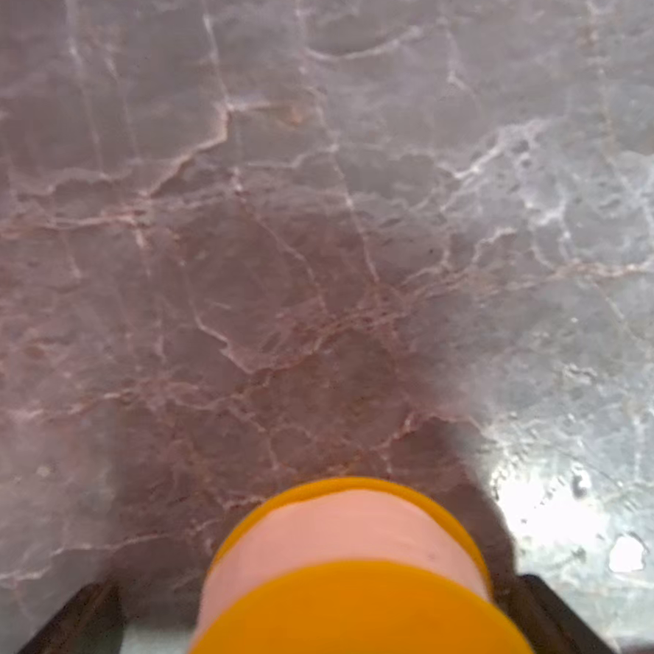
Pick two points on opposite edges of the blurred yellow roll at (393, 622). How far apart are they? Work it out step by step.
True size ≈ 4.6 cm
Edge pixels: (197, 622), (513, 622)
Size in pixels = 513 - 197 = 316 px
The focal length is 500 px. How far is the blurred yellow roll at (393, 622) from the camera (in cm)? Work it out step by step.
Distance = focal length * true size / size in pixels = 500 * 4.6 / 316 = 7.3 cm
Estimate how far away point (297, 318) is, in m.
0.09
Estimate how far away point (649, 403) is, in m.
0.09
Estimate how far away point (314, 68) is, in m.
0.08
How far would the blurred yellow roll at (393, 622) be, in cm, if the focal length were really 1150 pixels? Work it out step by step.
Distance = focal length * true size / size in pixels = 1150 * 4.6 / 316 = 16.7 cm
